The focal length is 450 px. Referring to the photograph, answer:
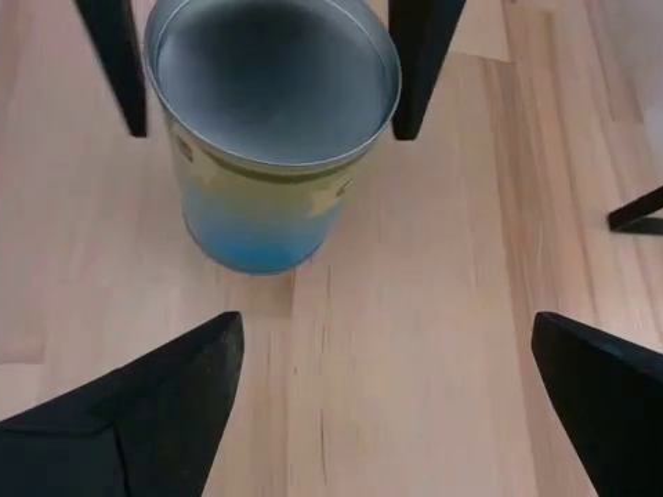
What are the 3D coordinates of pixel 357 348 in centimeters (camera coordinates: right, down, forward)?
(1.1, 4.4, 19.6)

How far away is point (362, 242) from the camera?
0.214 meters

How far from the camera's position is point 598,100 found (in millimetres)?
281

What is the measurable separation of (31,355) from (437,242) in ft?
0.584

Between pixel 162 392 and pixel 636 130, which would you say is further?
pixel 636 130

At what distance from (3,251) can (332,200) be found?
0.445 feet

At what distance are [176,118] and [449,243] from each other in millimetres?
153

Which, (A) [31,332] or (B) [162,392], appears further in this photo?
(A) [31,332]

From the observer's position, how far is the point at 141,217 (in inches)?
7.71

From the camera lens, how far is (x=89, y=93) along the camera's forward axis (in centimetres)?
21.0

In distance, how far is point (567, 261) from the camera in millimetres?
235

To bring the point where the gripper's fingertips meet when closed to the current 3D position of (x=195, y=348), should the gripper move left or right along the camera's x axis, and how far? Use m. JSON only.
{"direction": "left", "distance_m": 0.041}

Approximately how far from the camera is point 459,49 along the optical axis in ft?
0.882

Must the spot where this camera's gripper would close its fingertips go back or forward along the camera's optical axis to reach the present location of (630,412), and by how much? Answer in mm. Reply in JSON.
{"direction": "back", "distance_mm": 36}

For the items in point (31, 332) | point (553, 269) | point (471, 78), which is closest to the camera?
point (31, 332)

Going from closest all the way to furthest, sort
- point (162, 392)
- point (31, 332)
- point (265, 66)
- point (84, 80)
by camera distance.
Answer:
1. point (162, 392)
2. point (265, 66)
3. point (31, 332)
4. point (84, 80)

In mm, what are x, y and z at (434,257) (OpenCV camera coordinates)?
(51, 4, 219)

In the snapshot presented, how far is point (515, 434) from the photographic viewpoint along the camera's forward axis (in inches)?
7.82

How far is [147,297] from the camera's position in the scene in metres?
0.186

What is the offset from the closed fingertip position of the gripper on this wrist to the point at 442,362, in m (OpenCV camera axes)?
(0.035, 0.033, 0.094)

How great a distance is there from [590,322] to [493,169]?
96 mm

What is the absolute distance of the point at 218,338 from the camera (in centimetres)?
8.9

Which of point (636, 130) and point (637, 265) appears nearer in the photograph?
point (637, 265)

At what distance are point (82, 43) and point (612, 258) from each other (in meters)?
0.296

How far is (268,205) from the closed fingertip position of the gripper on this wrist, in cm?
5.1

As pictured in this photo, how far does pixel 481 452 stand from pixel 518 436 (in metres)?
0.020

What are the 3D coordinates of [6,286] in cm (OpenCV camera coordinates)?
(-12.5, 1.5, 17.6)
